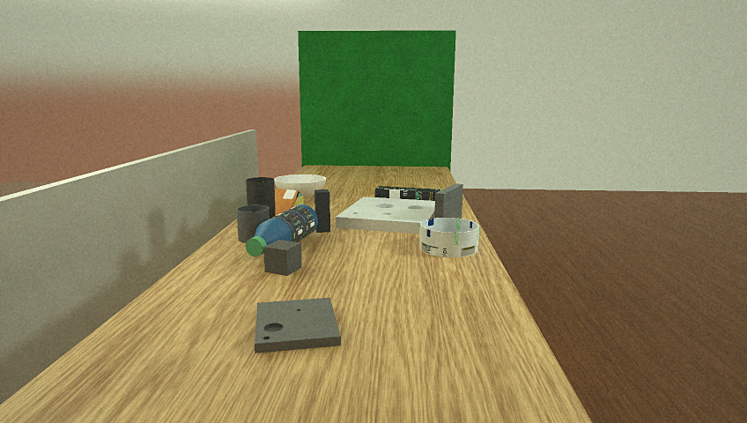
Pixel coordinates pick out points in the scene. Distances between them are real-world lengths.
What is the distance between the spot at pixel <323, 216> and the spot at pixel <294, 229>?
12.3 cm

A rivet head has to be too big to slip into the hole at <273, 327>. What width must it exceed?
2.2 cm

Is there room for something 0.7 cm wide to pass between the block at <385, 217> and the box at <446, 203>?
Yep

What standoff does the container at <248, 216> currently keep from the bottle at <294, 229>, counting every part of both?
1.8 cm

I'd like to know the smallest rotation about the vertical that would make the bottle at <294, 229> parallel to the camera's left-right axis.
73 deg

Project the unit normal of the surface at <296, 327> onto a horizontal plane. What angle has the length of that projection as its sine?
0 deg

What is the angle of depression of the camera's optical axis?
14 deg

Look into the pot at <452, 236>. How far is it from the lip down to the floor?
4.1 cm

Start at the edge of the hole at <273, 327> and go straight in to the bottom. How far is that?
0.5 cm

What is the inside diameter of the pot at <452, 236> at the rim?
9.8 cm

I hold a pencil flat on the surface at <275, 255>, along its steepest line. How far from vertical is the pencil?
0 deg

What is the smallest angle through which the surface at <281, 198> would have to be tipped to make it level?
37 deg

